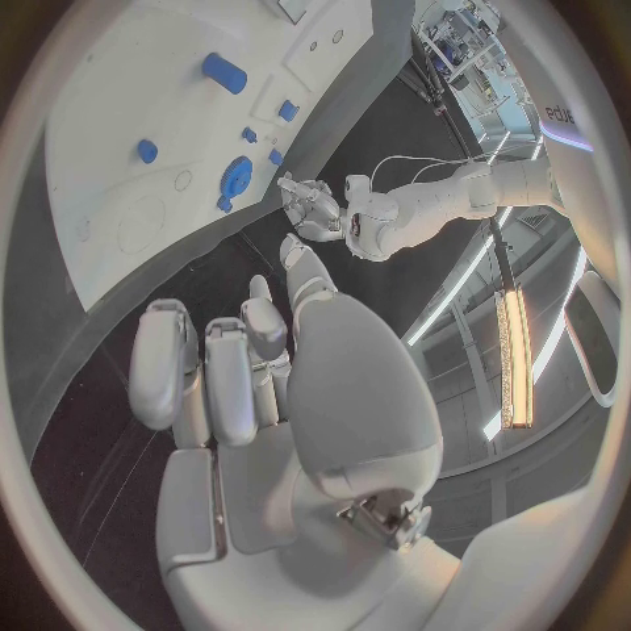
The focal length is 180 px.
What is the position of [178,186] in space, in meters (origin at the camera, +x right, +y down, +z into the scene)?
(-0.152, -0.120, 0.150)

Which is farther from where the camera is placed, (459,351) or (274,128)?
(459,351)

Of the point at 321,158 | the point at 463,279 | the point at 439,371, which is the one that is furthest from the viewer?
the point at 439,371

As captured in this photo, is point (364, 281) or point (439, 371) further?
point (439, 371)

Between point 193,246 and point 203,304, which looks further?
point 203,304

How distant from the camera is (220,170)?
0.653 feet

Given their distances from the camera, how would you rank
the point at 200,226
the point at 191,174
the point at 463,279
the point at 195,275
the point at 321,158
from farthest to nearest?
the point at 463,279
the point at 195,275
the point at 321,158
the point at 200,226
the point at 191,174

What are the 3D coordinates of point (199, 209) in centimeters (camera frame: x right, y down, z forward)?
(-16.6, -12.8, 21.8)

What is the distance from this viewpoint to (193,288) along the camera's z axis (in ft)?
2.36

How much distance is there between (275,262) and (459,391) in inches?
120.13

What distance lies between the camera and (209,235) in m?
0.31

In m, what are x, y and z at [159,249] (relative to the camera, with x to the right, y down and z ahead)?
(-0.207, -0.074, 0.186)

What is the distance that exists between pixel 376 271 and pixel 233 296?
3.048ft

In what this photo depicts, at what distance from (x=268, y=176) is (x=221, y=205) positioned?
15.5cm

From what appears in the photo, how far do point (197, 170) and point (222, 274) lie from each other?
0.72 metres

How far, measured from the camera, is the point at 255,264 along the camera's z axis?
0.92 m

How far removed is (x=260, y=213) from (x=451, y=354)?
3.12m

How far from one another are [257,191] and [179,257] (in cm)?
20.6

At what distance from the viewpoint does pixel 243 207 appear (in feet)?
1.16

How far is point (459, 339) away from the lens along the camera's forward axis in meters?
2.24

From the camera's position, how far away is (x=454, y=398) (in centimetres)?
215.4

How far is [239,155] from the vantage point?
21.3 cm

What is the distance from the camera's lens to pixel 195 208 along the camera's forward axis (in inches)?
8.13
